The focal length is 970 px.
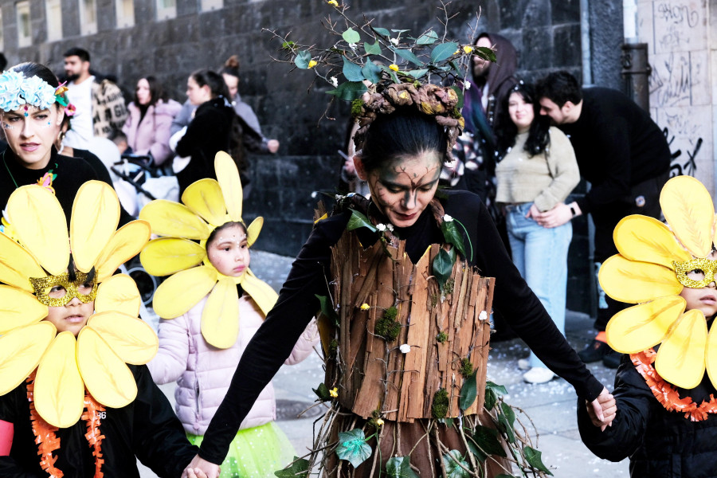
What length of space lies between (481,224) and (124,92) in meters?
8.43

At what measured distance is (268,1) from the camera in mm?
10938

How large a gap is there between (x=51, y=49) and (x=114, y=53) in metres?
2.19

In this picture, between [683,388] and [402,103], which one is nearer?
[402,103]

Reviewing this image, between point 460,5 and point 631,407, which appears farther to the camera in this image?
point 460,5

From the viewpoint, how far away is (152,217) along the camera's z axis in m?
3.92

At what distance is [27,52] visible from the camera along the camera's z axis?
53.3 feet

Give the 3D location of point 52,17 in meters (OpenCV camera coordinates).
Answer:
(-4.93, -3.56, 15.66)

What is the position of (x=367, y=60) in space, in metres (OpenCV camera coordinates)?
(0.03, -0.49, 2.67)

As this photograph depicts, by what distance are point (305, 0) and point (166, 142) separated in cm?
252

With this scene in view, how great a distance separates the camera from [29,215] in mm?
2867

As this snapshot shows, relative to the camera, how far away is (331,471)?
266cm

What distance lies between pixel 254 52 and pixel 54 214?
8541 mm

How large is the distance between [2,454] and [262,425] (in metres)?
1.28

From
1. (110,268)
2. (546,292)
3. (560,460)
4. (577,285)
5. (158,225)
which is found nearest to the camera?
(110,268)

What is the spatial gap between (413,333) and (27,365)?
1.12m

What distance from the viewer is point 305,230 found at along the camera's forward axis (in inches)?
422

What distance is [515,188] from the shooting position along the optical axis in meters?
6.14

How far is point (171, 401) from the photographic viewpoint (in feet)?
19.4

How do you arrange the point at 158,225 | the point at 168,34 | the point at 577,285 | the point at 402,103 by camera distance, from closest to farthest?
1. the point at 402,103
2. the point at 158,225
3. the point at 577,285
4. the point at 168,34

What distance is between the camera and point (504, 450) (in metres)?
2.71

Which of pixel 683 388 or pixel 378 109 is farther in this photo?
pixel 683 388

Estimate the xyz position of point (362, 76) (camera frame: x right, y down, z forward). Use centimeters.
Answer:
(1, -44, 261)
